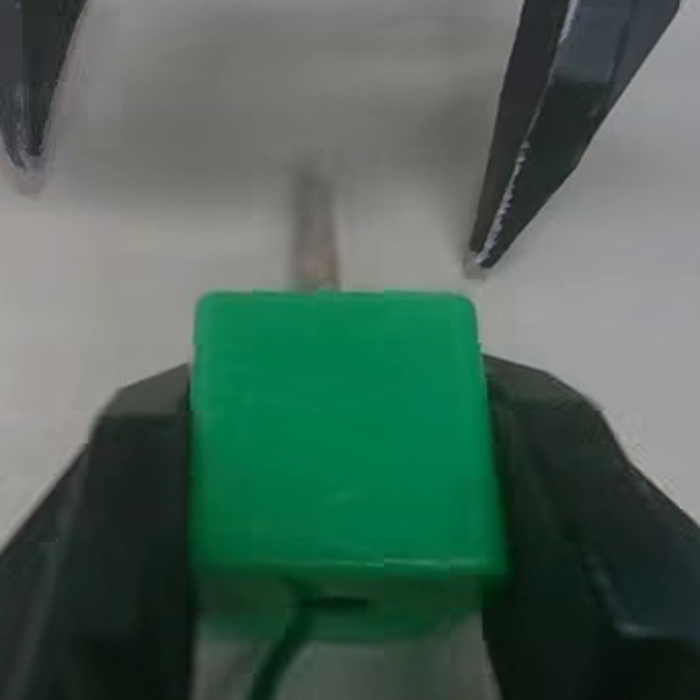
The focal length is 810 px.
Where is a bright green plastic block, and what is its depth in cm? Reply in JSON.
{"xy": [345, 487], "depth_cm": 7.2}
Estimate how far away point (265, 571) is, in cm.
7.0
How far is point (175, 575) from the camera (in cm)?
6.8
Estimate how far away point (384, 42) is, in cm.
14.9
